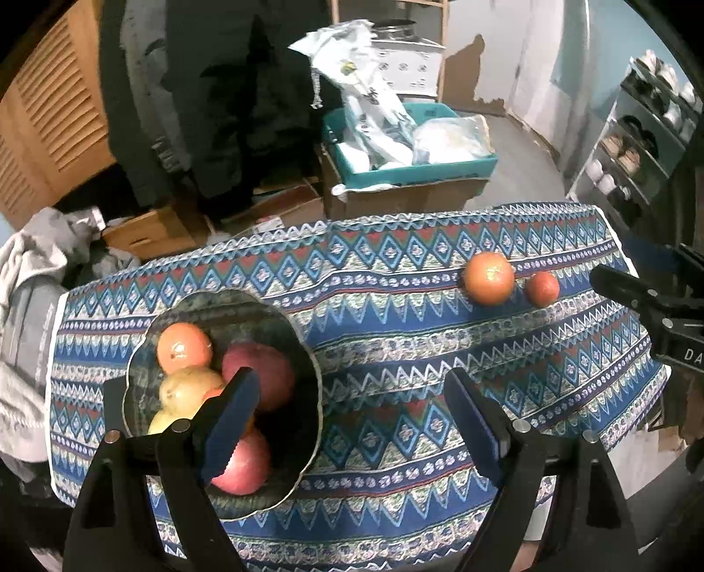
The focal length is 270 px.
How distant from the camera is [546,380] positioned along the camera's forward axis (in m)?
0.262

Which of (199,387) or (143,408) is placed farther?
(143,408)

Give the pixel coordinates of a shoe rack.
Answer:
(638, 145)

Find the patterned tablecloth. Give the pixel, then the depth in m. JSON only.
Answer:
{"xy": [396, 335], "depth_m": 0.278}

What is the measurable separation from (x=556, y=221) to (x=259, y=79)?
0.635m

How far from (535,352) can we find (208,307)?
40.4 centimetres

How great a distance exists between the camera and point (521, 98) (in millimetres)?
1145

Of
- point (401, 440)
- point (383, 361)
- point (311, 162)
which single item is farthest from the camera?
point (311, 162)

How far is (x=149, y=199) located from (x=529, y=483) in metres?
0.704

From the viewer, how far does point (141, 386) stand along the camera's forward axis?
24.5 centimetres

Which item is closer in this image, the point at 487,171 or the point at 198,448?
the point at 198,448

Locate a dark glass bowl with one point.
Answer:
[304,352]

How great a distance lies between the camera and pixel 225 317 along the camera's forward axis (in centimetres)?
28.3

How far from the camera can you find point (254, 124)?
46.9cm

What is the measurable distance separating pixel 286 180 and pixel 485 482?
838 millimetres

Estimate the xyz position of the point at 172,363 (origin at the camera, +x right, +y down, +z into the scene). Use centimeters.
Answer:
(-18.7, 7.0, 23.3)

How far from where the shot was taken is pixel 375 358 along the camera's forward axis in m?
0.257

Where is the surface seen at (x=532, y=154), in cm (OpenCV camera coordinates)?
(105.3, -82.3, 113.4)

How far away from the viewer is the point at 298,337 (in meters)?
0.242

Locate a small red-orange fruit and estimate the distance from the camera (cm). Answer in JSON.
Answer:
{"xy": [542, 288], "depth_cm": 28.7}

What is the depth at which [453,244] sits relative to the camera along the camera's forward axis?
0.338 m
